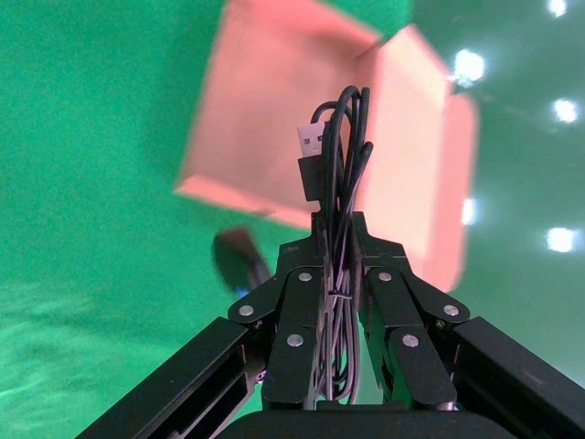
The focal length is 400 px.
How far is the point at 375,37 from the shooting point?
46.4 centimetres

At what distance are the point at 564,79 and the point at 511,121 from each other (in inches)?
8.16

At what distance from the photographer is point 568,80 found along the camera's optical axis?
0.73m

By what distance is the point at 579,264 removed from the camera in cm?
67.4

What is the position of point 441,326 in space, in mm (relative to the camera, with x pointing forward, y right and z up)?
(97, 37, -27)

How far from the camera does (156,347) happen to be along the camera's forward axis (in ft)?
1.22

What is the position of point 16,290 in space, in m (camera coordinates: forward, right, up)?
(0.333, -0.223, -0.058)

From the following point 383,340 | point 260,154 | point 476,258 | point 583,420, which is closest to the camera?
point 583,420

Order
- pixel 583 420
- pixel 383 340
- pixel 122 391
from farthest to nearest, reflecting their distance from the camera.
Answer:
pixel 122 391, pixel 383 340, pixel 583 420

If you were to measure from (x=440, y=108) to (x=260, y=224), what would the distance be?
0.33 metres

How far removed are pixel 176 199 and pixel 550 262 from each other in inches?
23.75

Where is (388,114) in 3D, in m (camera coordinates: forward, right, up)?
(0.497, 0.122, 0.132)

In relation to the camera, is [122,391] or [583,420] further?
[122,391]

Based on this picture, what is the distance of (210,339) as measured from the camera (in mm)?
93

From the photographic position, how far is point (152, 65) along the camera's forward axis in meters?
0.40

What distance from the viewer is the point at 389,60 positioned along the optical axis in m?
0.48

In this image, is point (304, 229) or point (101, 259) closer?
point (101, 259)

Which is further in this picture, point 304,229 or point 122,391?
point 304,229

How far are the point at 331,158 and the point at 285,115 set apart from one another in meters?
0.32

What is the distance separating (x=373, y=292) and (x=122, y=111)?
351 millimetres

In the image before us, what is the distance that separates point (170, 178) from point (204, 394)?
33.2cm

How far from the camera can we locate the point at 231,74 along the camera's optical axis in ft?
1.42

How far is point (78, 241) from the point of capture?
35.5 cm
